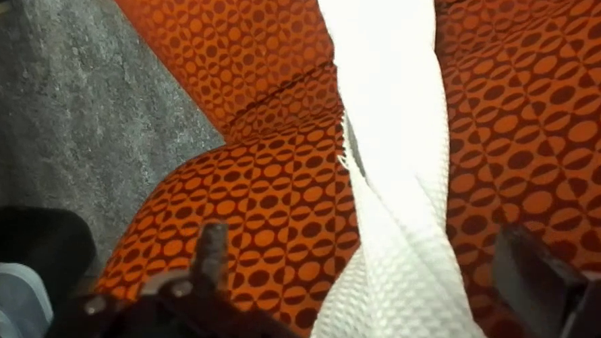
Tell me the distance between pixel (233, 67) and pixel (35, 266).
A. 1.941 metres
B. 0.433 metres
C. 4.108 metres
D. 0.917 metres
D
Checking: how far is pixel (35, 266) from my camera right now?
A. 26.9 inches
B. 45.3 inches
B
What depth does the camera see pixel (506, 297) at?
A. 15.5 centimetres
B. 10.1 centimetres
A
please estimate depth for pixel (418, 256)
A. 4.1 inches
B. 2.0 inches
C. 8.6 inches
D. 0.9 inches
C
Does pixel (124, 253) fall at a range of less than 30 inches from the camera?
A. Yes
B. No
A
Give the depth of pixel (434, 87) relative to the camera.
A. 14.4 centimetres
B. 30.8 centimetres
B
